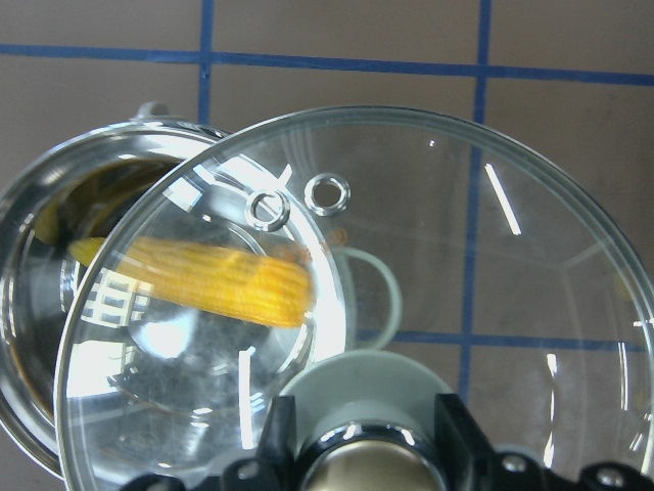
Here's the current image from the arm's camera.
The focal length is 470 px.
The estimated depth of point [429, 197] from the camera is 0.371 meters.
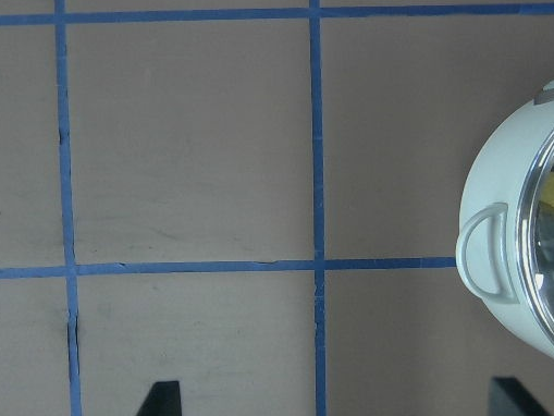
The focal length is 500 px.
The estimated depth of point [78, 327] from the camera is 0.493 meters.
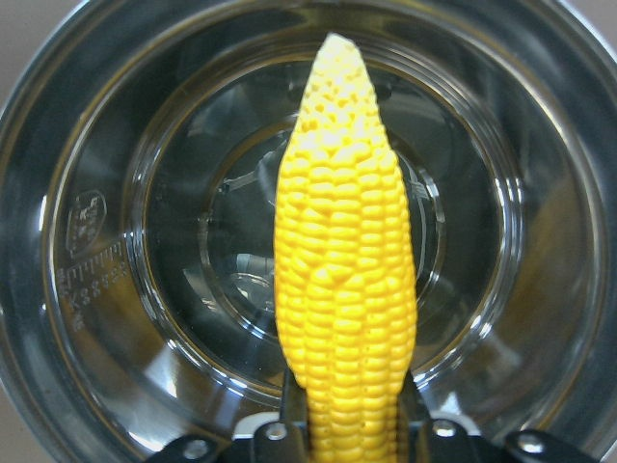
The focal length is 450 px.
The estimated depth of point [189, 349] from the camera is 0.246 meters.
